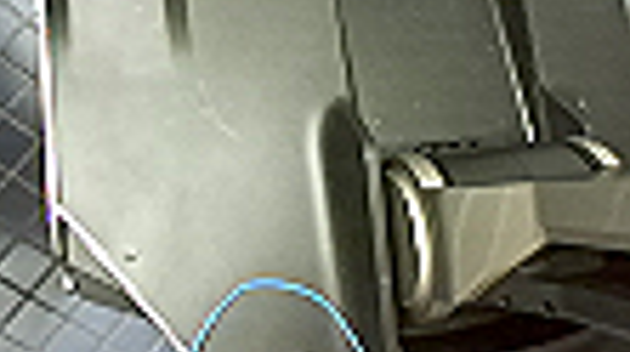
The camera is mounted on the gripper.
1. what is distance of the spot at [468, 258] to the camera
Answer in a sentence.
Measured from the camera, the spot at [468, 258] is 0.287 meters away.
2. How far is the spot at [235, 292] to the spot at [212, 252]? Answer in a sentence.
The distance from the spot at [235, 292] to the spot at [212, 252] is 0.035 meters.
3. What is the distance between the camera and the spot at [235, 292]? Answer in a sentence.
Judging by eye, the spot at [235, 292] is 0.368 meters from the camera.
